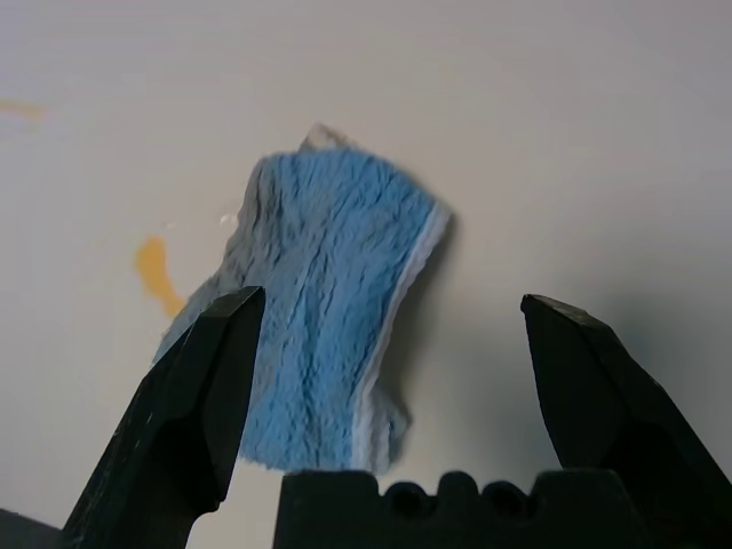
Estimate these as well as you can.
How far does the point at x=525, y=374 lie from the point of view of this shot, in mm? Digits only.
188
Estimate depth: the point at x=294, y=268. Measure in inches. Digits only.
7.8
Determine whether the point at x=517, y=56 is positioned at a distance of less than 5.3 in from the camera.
no
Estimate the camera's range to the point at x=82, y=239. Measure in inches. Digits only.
10.4
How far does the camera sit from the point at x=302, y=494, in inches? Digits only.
2.4
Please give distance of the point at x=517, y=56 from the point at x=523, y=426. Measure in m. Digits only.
0.176
